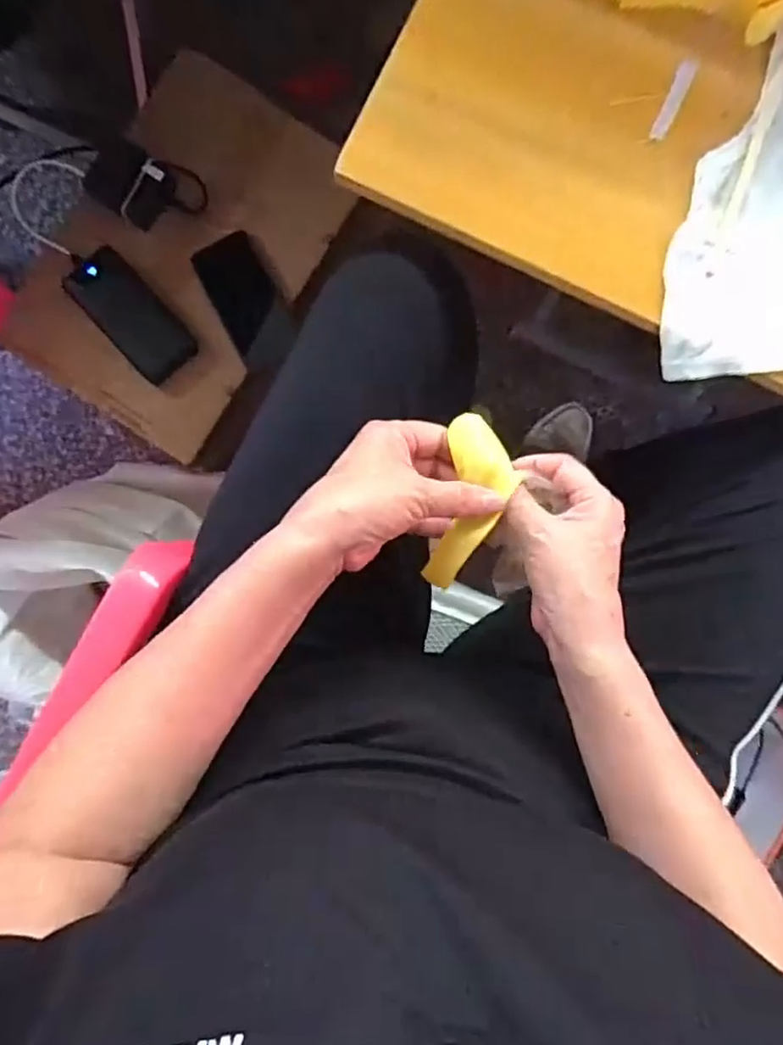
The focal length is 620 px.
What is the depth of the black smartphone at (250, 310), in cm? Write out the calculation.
Edge pixels: (214, 242), (279, 364)
Physical span across the view: about 16.7 cm
Apparent span = sqrt((279 - 214)^2 + (364 - 242)^2) = 138 px
Depth = focal length * physical span / apparent span = 620 * 16.7 / 138 = 75.0 cm
